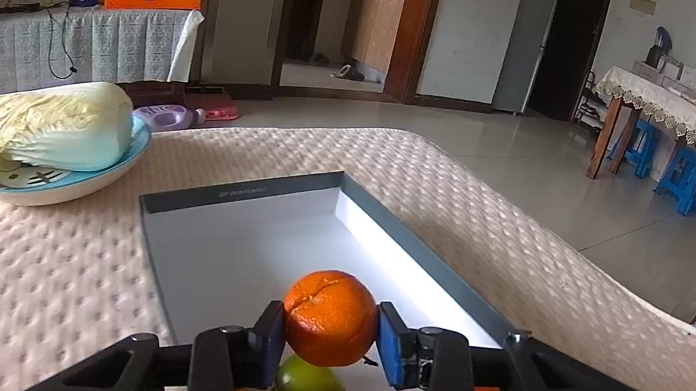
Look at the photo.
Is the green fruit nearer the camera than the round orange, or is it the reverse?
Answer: round orange
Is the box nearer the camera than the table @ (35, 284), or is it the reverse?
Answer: table
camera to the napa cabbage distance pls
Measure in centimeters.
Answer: 28.9
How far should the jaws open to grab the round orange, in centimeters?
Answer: 3.1
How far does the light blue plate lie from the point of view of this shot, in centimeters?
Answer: 27.2
